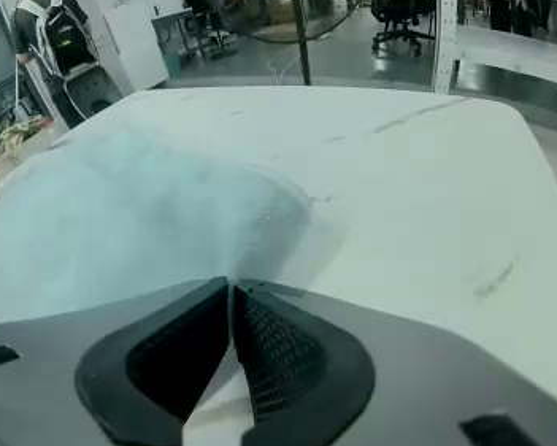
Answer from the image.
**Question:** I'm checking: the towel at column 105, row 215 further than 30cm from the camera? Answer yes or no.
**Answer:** No

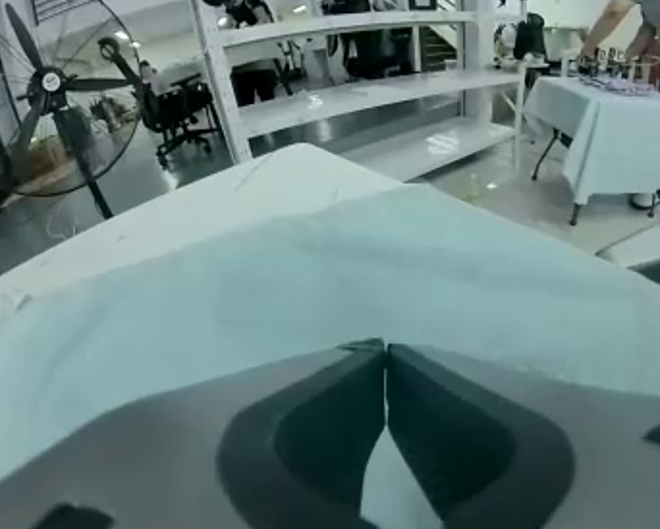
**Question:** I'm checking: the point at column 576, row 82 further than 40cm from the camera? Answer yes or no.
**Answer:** Yes

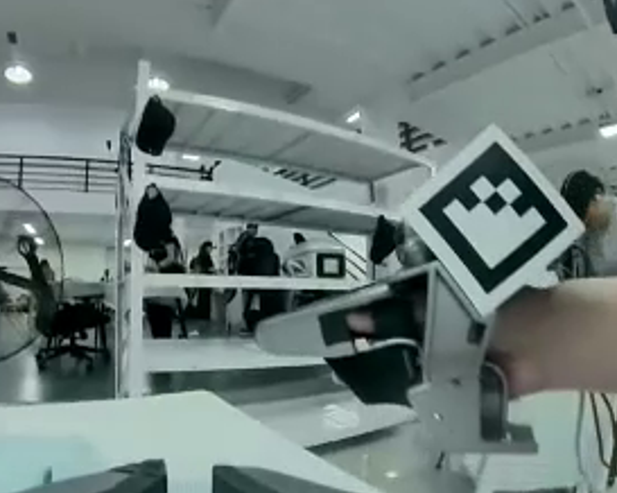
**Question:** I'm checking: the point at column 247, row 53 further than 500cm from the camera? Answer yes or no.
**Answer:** No

